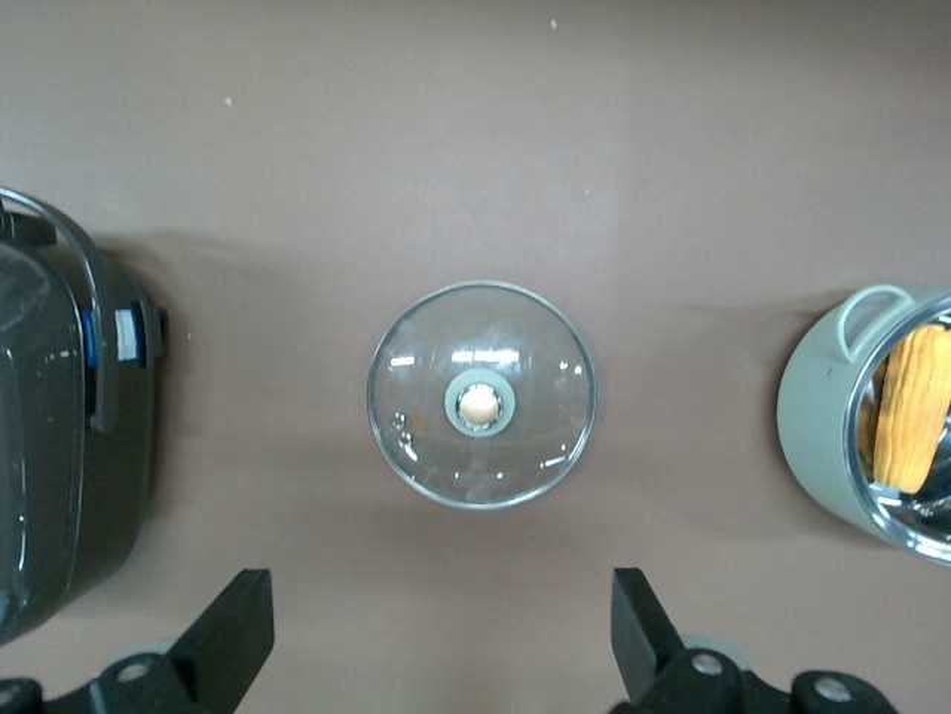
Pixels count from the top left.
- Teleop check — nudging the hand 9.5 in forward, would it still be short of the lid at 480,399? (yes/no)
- yes
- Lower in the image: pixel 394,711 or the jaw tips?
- In the image, pixel 394,711 appears lower than the jaw tips.
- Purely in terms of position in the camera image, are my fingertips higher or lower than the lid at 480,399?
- The fingertips are lower in the camera image.
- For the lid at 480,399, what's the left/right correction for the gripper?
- Something like 0.4 in to the right.
